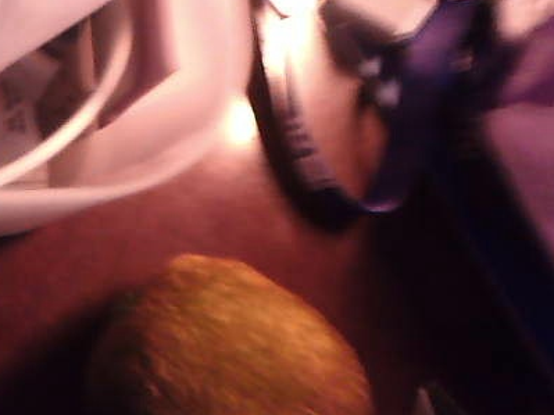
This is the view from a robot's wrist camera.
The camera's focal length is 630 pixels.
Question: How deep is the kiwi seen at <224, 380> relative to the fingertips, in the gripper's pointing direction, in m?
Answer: 0.023 m.

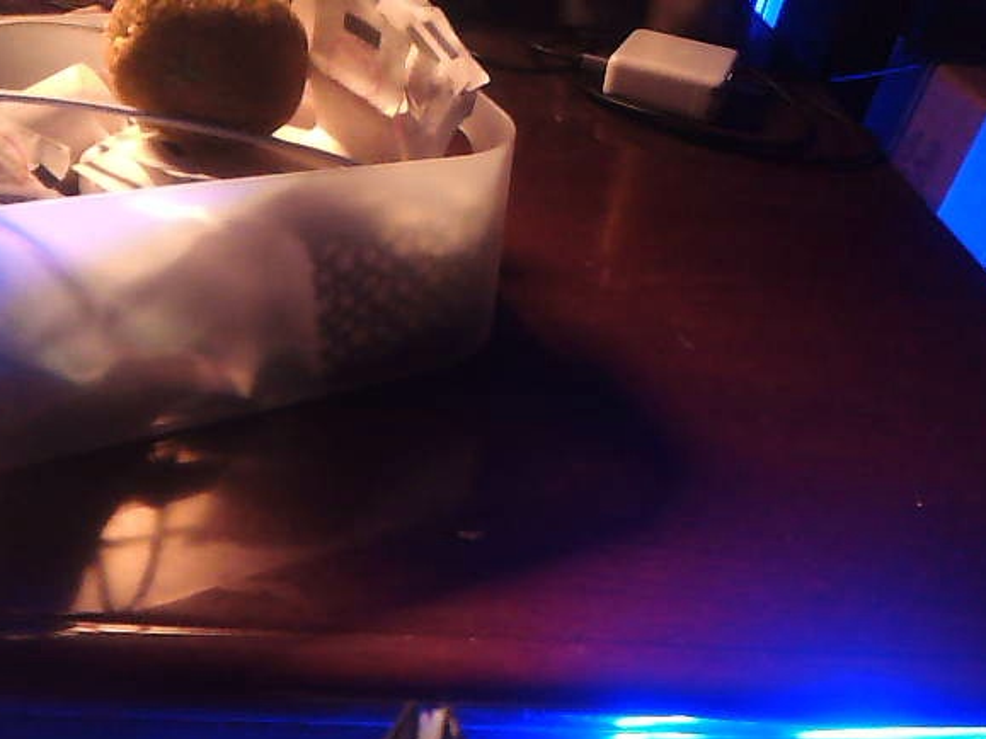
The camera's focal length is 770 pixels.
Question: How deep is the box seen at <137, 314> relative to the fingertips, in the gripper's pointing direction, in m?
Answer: 0.144 m.

